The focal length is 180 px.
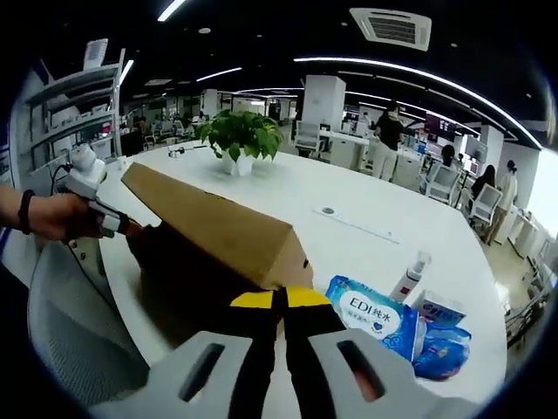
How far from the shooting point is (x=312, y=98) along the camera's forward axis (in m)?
4.710

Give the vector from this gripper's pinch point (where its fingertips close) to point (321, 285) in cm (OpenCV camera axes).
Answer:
(6.7, 9.3, 19.3)

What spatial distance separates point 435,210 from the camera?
67.7cm

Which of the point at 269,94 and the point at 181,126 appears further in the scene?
the point at 269,94

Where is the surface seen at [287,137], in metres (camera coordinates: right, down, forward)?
(0.213, -2.002, 5.081)

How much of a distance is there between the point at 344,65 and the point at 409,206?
4951 millimetres

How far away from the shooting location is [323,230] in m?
0.488

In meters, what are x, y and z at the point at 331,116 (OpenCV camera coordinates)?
(1.472, -2.556, 4.644)

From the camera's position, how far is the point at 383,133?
6.962 feet

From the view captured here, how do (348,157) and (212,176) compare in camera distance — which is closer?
(212,176)

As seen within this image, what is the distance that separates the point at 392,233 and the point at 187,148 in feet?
4.957

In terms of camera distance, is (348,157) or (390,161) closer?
(390,161)

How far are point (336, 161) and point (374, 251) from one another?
296.2cm

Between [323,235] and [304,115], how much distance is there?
540.9cm

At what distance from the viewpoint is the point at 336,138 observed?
298.2cm

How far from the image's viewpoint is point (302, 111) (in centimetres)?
503.2

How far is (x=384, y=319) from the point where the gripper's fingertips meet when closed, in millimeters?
206

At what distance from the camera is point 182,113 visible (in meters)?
5.026

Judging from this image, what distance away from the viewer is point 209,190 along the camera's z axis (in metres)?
0.657

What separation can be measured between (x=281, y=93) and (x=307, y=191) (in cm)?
586.9

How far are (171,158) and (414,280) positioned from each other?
1.393m

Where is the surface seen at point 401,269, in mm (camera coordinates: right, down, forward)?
(292, 151, 353)

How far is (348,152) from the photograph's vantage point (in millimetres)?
2934

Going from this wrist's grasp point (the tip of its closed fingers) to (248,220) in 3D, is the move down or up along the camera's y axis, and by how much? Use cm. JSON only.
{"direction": "up", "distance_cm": 4.7}

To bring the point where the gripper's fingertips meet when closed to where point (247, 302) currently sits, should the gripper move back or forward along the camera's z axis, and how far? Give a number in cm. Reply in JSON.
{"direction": "back", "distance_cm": 4.1}

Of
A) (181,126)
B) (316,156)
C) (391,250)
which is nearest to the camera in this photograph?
(391,250)

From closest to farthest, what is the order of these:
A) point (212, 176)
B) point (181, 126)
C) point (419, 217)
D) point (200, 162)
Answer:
point (419, 217)
point (212, 176)
point (200, 162)
point (181, 126)
